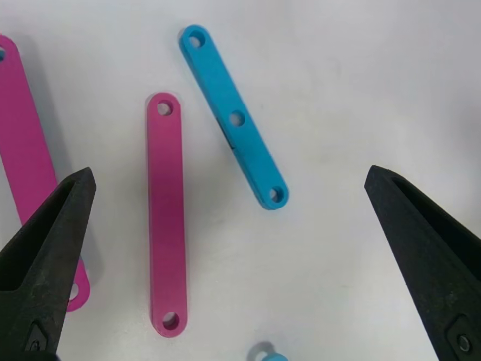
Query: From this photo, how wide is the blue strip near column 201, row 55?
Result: 1.8 cm
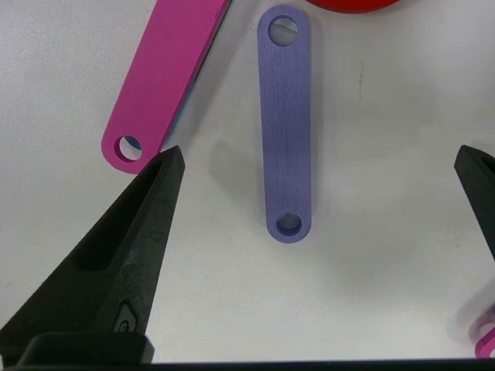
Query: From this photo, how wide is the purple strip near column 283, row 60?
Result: 1.8 cm
